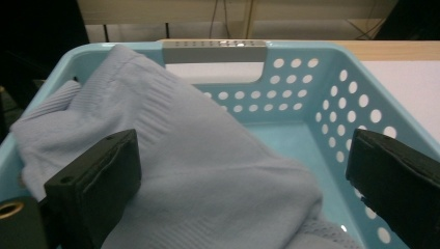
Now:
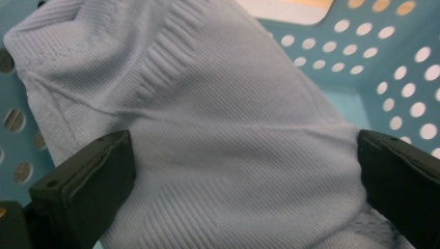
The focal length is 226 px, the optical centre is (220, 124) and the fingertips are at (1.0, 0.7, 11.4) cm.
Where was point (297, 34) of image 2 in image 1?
[245, 90]
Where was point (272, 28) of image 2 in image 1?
[225, 89]
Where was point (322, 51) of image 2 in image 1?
[267, 98]
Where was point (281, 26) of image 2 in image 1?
[231, 86]
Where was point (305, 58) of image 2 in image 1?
[256, 105]
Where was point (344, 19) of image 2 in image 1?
[274, 75]
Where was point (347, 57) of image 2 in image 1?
[287, 99]
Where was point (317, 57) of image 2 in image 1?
[265, 102]
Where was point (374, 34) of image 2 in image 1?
[299, 81]
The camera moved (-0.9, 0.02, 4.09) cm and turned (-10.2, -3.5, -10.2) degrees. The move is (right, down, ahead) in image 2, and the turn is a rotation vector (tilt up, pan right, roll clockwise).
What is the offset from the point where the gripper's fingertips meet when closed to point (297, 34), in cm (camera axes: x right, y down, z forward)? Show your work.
In image 1: (245, 90)
Lens distortion: small
Corrected for the turn = (245, 90) rotated by (10.2, 3.5, 10.2) degrees = (270, 54)
Disparity in x = 270 - 297 = -27 px
Pixels from centre = 270 - 220 = 50 px
Depth = (focal length · move right - pixels from centre · move ahead) / disparity = (226 · (-0.9) - 50 · 4.09) / (-27) = (-203.4 - 204.5) / (-27) = -407.9 / (-27) = 15.1 cm
Right of the camera = (x - centre x) · depth / focal length = (297 - 220) · 15.1 / 226 = 5.1 cm
Down from the camera = (y - centre y) · depth / focal length = (34 - 124) · 15.1 / 226 = -6.0 cm
Offset = (right, down, depth) - fingertips = (5.1, -6.0, 15.1) - (1.0, 0.7, 11.4) = (4.1, -6.7, 3.7) cm
If I closed now, would that point be between the fingertips? no
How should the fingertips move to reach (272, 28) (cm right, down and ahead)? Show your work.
In image 1: (225, 89)
Lens distortion: small
Corrected for the turn = (225, 89) rotated by (10.2, 3.5, 10.2) degrees = (249, 49)
Disparity in x = 249 - 272 = -23 px
Pixels from centre = 249 - 220 = 29 px
Depth = (focal length · move right - pixels from centre · move ahead) / disparity = (226 · (-0.9) - 29 · 4.09) / (-23) = (-203.4 - 118.61) / (-23) = -322.01 / (-23) = 14.0 cm
Right of the camera = (x - centre x) · depth / focal length = (272 - 220) · 14.0 / 226 = 3.2 cm
Down from the camera = (y - centre y) · depth / focal length = (28 - 124) · 14.0 / 226 = -5.9 cm
Offset = (right, down, depth) - fingertips = (3.2, -5.9, 14.0) - (1.0, 0.7, 11.4) = (2.2, -6.6, 2.6) cm
If I closed now, would that point be between the fingertips? no
